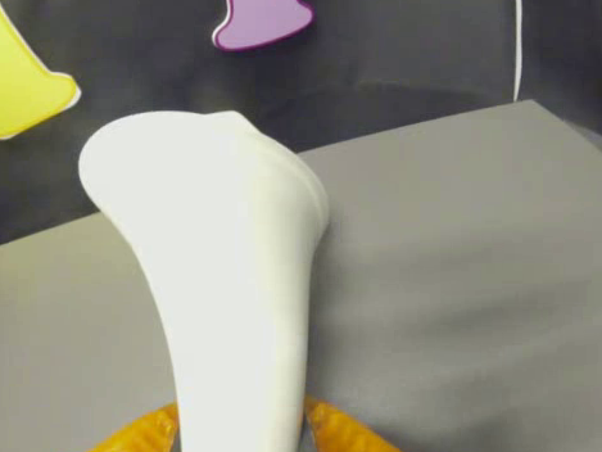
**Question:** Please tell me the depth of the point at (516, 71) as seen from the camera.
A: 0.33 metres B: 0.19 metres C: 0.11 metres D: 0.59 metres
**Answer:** D

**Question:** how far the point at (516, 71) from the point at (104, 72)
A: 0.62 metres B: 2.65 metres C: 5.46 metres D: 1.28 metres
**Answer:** A

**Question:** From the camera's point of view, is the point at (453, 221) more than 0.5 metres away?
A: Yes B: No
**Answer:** B

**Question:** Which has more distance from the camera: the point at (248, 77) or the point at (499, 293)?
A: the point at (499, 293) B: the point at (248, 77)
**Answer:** B

